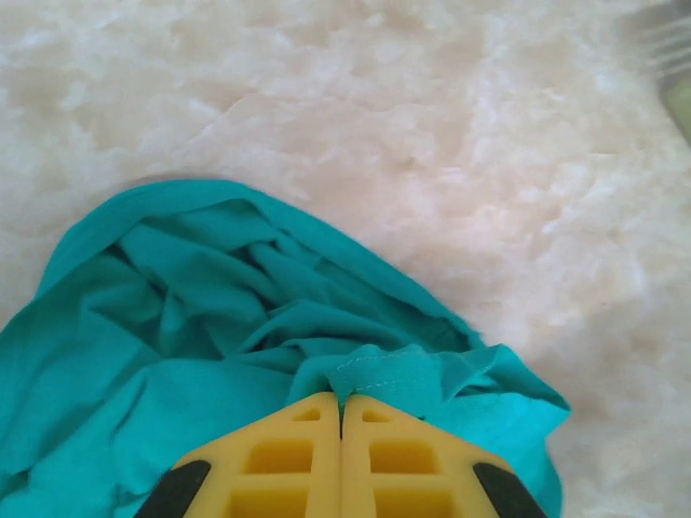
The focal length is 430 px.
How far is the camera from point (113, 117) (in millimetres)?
300

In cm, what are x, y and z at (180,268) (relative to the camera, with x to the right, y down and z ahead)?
(-9.5, 0.3, 25.6)

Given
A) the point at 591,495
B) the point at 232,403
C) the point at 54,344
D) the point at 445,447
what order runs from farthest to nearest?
the point at 591,495 > the point at 54,344 > the point at 232,403 > the point at 445,447

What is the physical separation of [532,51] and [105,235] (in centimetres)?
36.3

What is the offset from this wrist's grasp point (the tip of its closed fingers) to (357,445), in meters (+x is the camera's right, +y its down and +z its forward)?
(0.002, -0.004, -0.024)

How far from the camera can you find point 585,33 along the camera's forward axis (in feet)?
1.213

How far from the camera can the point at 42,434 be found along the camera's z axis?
8.79 inches

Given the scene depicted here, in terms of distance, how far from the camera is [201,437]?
20.9 cm

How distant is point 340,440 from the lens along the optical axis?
0.072 m

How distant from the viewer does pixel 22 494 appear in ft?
0.701

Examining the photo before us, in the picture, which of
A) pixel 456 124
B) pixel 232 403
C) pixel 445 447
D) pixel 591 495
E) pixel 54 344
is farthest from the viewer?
pixel 456 124

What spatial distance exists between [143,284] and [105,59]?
7.02 inches

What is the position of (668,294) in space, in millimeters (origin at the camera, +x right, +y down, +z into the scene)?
(249, 24, 317)

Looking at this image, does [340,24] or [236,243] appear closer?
[236,243]

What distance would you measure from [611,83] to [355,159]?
239mm

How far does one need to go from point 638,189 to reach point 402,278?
0.706 feet

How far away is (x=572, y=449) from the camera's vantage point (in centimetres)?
28.0

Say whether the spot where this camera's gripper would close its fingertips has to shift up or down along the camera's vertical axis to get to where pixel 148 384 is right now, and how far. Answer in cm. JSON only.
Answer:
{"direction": "down", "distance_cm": 2.7}

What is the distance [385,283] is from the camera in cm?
28.6

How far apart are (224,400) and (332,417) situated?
0.149m

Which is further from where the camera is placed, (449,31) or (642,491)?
(449,31)

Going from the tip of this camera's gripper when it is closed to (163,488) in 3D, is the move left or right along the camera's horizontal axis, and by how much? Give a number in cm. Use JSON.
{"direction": "left", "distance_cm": 2.5}

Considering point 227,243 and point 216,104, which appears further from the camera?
point 216,104

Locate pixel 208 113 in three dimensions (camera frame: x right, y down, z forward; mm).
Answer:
(-94, -109, 309)

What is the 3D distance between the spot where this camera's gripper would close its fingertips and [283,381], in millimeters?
137

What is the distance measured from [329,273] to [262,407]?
0.336 ft

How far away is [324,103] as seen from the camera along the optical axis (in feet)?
1.058
